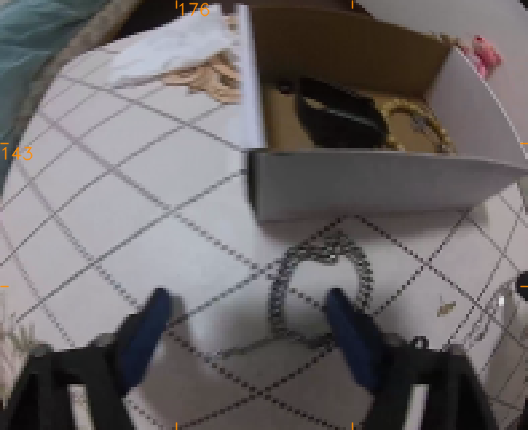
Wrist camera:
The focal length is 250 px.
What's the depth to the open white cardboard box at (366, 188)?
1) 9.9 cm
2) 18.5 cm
1
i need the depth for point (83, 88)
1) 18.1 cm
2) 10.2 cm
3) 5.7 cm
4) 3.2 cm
1
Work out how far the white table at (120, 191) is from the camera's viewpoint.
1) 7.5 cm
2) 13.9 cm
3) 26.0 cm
2
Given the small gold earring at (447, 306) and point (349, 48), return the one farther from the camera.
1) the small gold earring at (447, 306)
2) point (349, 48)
2
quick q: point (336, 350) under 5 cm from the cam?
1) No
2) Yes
1
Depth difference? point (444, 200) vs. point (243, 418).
2.4 cm
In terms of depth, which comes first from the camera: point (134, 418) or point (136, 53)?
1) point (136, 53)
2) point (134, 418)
2
